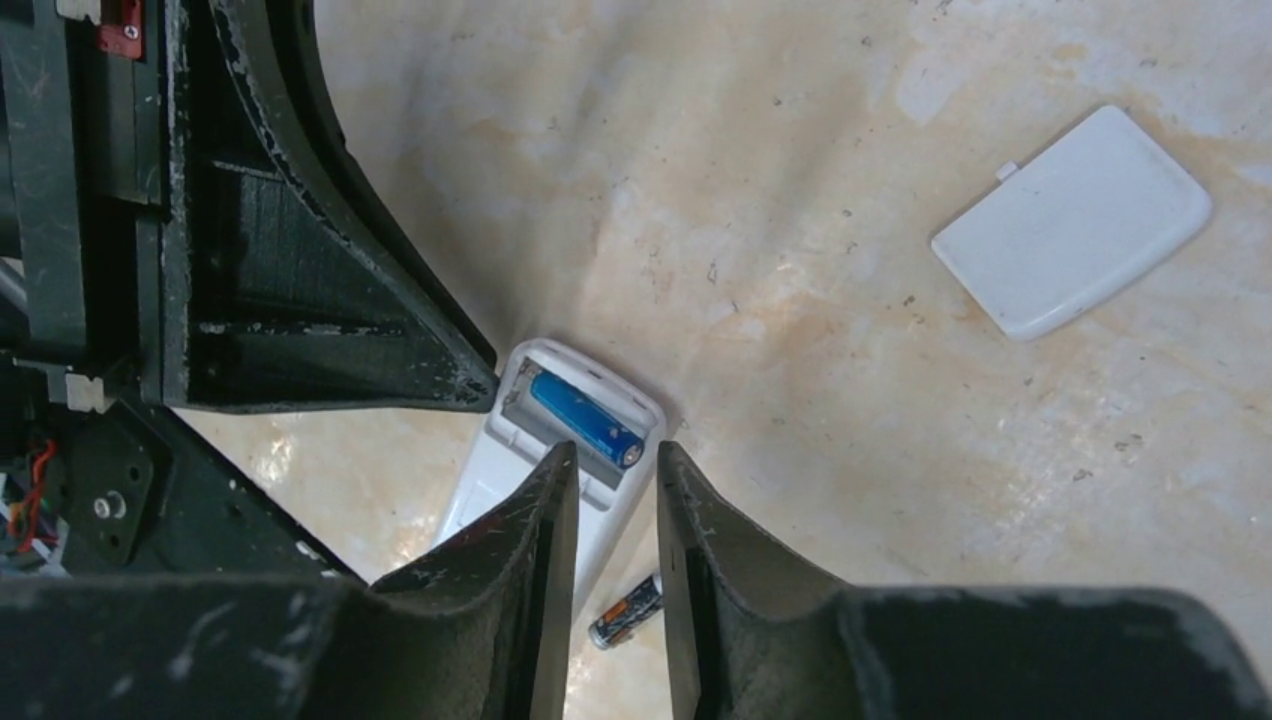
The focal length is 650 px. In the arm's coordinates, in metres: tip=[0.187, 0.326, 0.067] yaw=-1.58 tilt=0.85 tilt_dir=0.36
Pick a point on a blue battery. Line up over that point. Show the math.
Blue battery: at (597, 428)
Going straight down, the gripper lands at: (688, 417)
Error right in the picture ≈ -0.021 m
Error up in the picture ≈ -0.001 m
Picture right, in the arm's axes = (cos(yaw), sin(yaw)) = (cos(-1.58), sin(-1.58)) = (-0.009, -1.000)
Picture up, in the arm's axes = (-sin(yaw), cos(yaw)) = (1.000, -0.009)
Move = error right × picture right + error up × picture up = -0.021 × (-0.009, -1.000) + (-0.001) × (1.000, -0.009) = (-0.001, 0.021) m
New position = tip + move = (0.187, 0.326) + (-0.001, 0.021) = (0.186, 0.347) m
Length of the move = √((-0.001)² + 0.021²) = 0.021 m
Lined up to begin with (within 0.02 m)? 0.021 ≥ 0.02, so no
